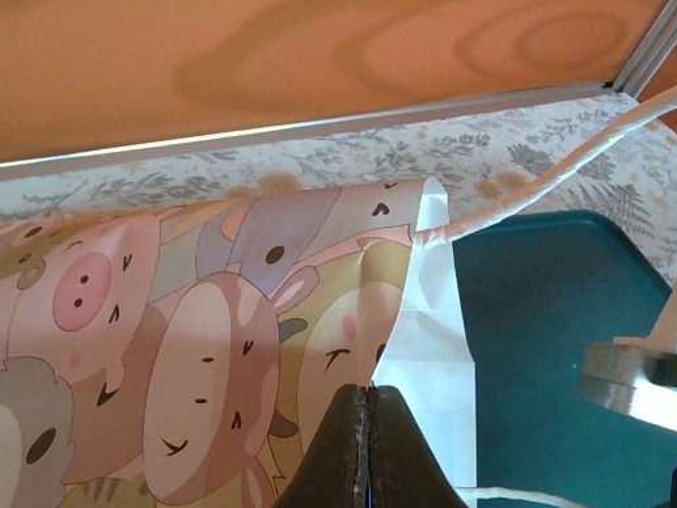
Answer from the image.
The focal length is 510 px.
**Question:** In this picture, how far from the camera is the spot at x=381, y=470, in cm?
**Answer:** 6.4 centimetres

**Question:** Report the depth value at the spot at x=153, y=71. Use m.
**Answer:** 0.453 metres

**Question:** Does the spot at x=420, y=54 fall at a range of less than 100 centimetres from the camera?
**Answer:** Yes

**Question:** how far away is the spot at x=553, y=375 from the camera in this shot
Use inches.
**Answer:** 15.7 inches

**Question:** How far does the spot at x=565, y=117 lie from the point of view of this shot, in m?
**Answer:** 0.674 metres

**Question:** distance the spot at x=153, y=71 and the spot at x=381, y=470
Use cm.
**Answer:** 46.5 centimetres

